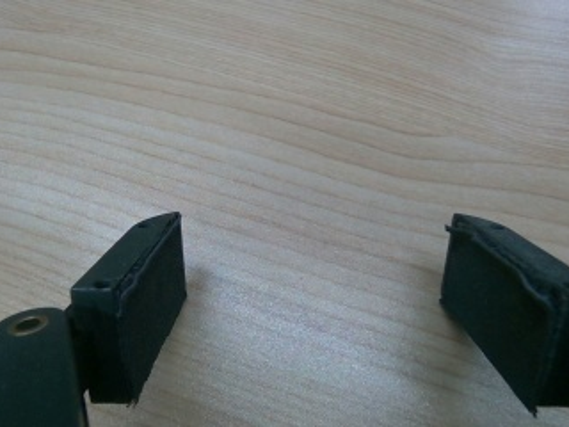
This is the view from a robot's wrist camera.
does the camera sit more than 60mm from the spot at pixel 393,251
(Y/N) Y
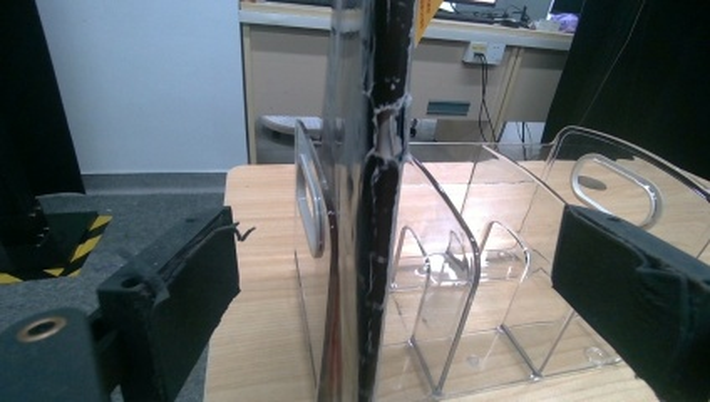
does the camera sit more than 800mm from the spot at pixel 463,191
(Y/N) N
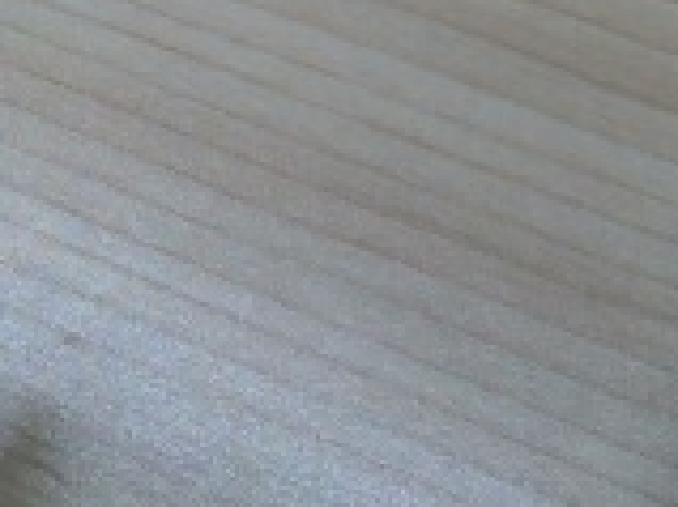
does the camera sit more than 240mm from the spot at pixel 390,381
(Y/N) N
